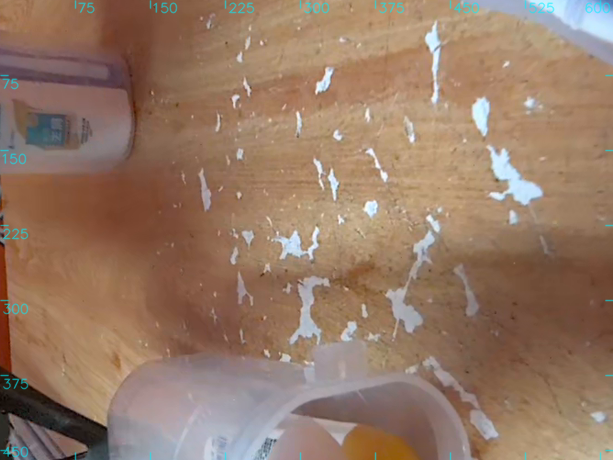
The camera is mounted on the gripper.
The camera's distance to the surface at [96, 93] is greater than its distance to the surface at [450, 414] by 0.179 metres.
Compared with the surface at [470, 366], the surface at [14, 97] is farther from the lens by 0.152 metres.
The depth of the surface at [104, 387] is 0.450 metres.
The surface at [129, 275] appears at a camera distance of 0.396 metres.
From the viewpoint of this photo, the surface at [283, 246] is 0.257 metres away.
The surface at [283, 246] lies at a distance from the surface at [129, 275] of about 0.174 metres.
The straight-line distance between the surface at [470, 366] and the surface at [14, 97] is 0.274 metres.
